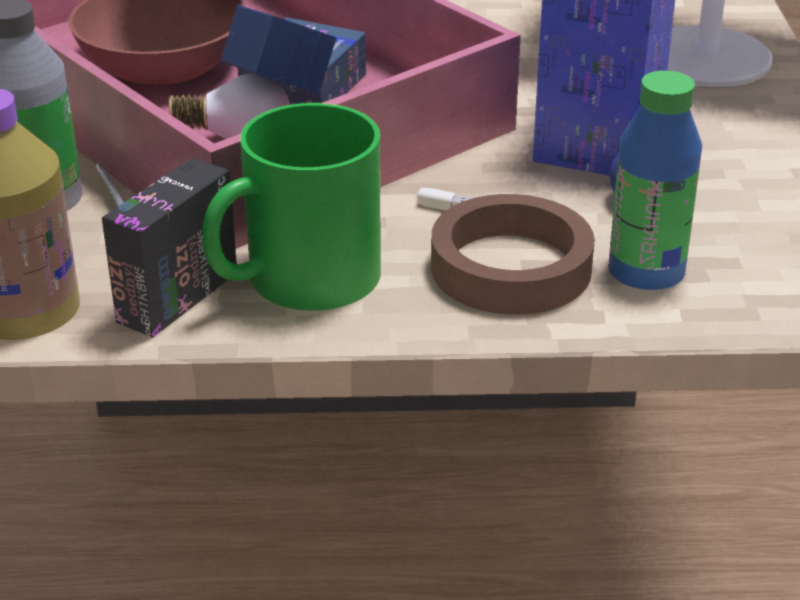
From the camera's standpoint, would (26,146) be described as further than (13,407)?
No

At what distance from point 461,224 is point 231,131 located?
19.1 centimetres

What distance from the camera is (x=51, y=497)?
1856mm

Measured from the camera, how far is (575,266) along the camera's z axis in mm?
873

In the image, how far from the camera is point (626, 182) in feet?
2.83

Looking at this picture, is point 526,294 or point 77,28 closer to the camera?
point 526,294

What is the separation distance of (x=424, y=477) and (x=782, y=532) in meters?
0.45

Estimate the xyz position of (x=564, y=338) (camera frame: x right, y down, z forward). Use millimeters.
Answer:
(96, 23, 854)

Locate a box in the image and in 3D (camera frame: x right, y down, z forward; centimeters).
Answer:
(165, 247), at (-13.4, -3.0, 83.6)

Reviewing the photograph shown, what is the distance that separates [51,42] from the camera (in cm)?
101.1

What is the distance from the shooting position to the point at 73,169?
0.96m

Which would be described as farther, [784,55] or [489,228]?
[784,55]

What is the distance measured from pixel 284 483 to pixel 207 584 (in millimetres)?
194

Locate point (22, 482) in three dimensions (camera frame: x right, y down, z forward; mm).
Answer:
(-486, 235, 1879)

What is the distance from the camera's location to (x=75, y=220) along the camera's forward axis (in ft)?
3.15

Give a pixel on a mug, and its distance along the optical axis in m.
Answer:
[305,208], 0.836 m

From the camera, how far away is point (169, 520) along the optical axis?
1.82 meters

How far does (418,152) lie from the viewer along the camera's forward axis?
3.299ft

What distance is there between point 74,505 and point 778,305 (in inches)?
46.59
